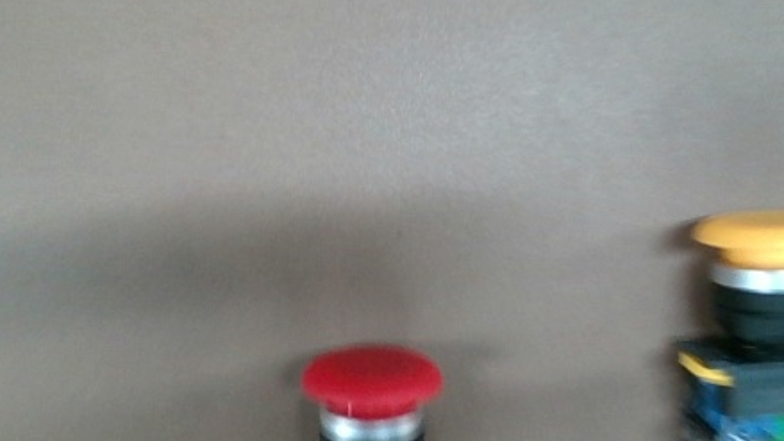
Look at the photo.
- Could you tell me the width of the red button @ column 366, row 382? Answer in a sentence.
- In reality, the red button @ column 366, row 382 is 3.7 centimetres wide.
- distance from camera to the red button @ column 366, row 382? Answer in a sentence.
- The depth at the red button @ column 366, row 382 is 18.1 centimetres.
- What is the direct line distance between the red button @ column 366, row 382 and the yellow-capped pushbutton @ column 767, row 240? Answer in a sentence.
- The distance of the red button @ column 366, row 382 from the yellow-capped pushbutton @ column 767, row 240 is about 11.0 centimetres.
